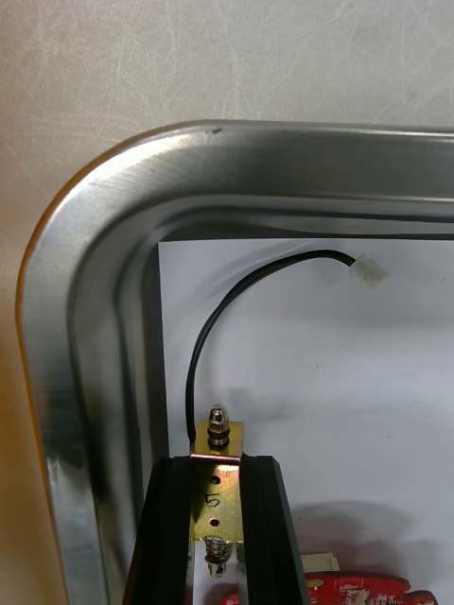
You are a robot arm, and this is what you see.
The spot at (x=205, y=84) is how far from the camera (m)? Round it.
Answer:
That's 0.09 m.
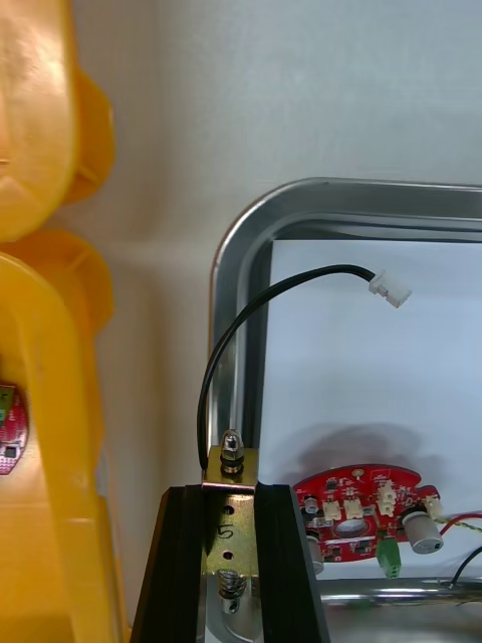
The spot at (x=381, y=30) is how far from the camera (m)? Round it.
Answer:
That's 0.15 m.
